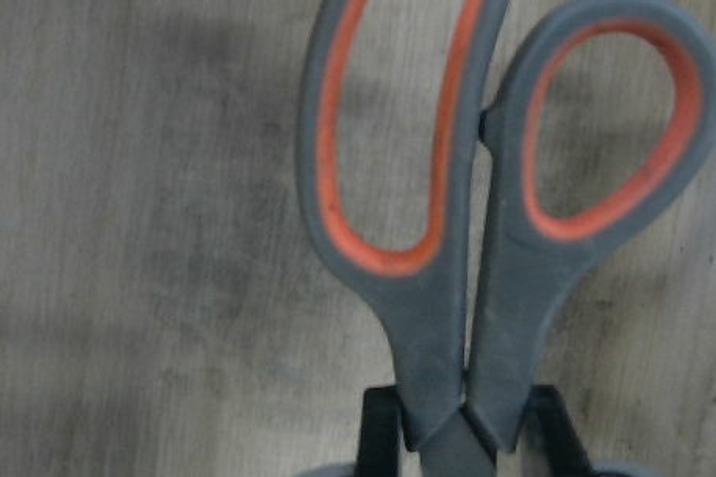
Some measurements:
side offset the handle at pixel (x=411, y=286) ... Left: 1.1 centimeters
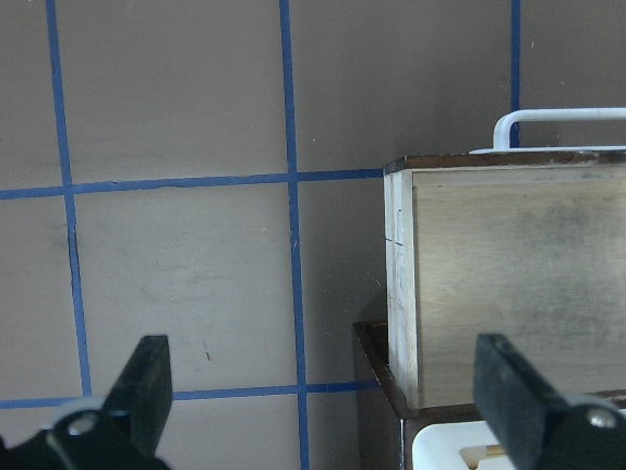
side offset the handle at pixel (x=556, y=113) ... Right: 19.2 centimeters
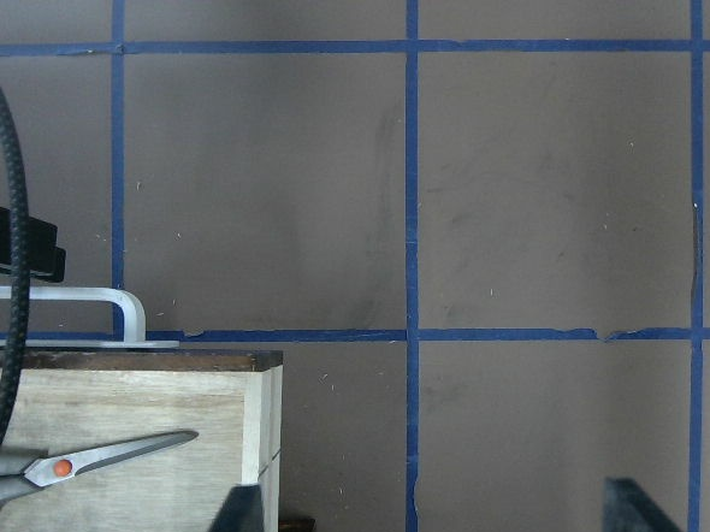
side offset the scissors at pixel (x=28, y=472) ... Left: 23.4 centimeters
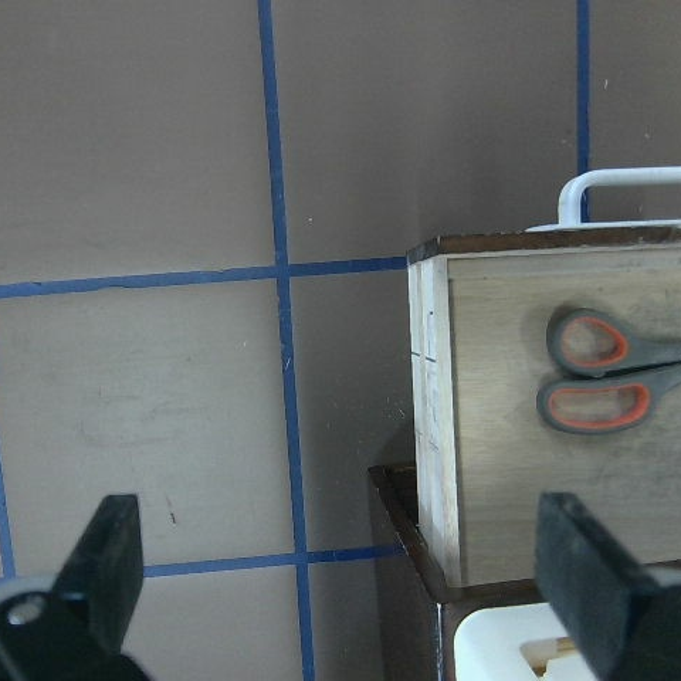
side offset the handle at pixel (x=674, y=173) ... Right: 19.9 centimeters
